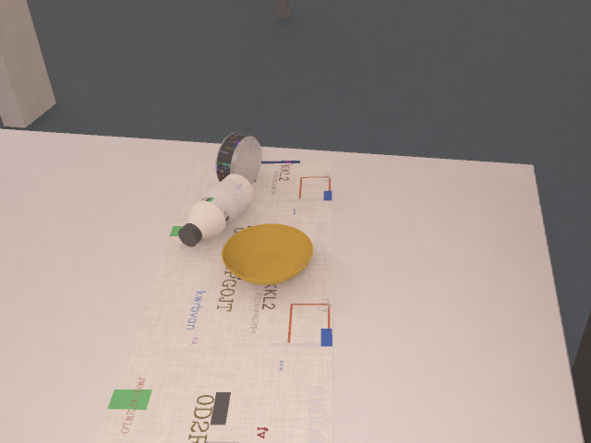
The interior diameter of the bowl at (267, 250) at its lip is 11.4 cm.
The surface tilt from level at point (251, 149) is 90°.
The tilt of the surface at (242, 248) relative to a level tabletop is 46°.
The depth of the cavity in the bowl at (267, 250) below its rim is 2.9 cm.
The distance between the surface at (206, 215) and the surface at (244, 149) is 14.4 cm.
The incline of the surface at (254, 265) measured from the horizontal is 0°.
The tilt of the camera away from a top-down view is 55°.
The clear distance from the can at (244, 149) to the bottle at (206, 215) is 0.6 cm.
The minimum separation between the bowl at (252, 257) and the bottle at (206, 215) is 3.3 cm.
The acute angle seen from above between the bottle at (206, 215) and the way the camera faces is 29°.
